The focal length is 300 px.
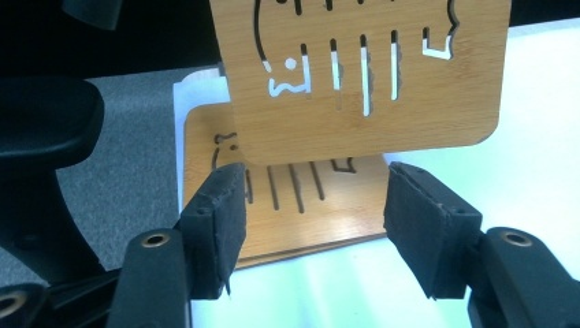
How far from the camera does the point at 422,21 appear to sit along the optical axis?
0.143 metres

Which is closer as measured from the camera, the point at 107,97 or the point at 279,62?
the point at 279,62

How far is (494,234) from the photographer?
0.068 meters

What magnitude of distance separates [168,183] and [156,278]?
101.8cm

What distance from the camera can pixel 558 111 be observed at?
26.0cm

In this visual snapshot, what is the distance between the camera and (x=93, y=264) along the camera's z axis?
357mm

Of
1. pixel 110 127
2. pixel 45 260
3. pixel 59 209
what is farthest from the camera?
pixel 110 127

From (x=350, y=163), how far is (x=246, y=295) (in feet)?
0.366

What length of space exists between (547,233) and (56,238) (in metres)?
0.416

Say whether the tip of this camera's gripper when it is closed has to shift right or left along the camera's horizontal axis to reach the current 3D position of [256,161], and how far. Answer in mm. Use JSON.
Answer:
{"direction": "left", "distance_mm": 28}

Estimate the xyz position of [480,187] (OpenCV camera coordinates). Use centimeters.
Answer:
(13.5, 1.6, 20.8)

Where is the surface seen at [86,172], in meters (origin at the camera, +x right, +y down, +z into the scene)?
(-0.701, 0.025, 1.019)

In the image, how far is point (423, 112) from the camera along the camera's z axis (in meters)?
0.159

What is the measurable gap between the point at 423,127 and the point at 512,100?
175mm

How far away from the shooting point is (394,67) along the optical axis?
0.155 metres

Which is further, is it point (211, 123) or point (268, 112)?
point (211, 123)

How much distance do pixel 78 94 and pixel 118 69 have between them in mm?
1137

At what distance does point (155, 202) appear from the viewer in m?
0.948

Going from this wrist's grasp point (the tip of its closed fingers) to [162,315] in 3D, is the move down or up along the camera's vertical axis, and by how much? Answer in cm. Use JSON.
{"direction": "down", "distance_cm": 1.6}

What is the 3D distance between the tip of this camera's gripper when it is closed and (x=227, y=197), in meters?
0.041

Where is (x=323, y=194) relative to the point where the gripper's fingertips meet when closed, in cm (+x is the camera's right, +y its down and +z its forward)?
(1.3, 1.1, 8.5)

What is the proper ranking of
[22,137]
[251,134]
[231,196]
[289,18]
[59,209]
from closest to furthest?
[231,196] < [289,18] < [251,134] < [22,137] < [59,209]

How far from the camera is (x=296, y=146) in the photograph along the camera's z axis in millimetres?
171

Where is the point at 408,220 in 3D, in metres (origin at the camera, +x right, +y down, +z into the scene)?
(0.035, 0.016, 0.087)

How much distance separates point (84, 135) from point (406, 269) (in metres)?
0.232

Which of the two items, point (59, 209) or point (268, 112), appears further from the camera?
point (59, 209)

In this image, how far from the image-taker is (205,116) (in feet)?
0.803
